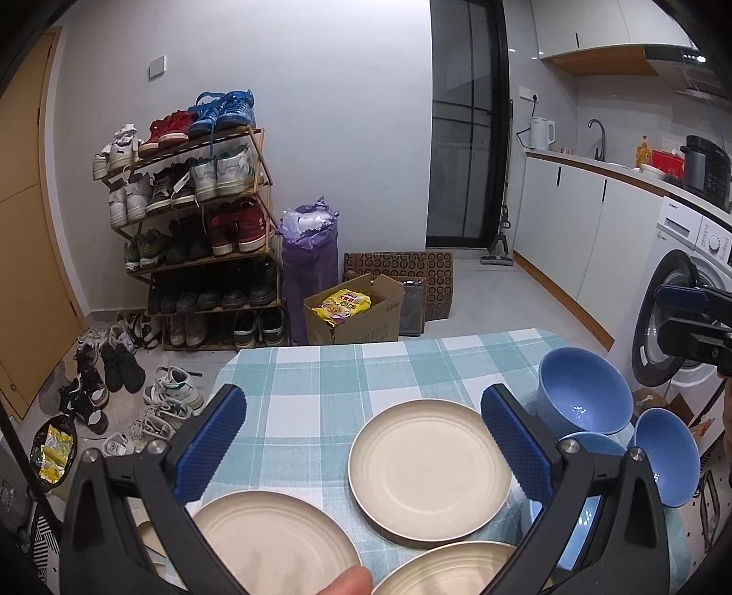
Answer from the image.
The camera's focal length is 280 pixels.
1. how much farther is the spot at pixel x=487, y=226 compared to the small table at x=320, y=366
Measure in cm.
about 142.2 cm
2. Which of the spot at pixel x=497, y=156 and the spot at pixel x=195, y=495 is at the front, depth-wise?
the spot at pixel x=195, y=495
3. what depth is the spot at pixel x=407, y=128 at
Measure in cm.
about 94.5 cm
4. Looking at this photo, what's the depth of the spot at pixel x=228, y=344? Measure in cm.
about 110.7 cm
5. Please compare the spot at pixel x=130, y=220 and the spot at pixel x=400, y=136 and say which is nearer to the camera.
the spot at pixel x=130, y=220
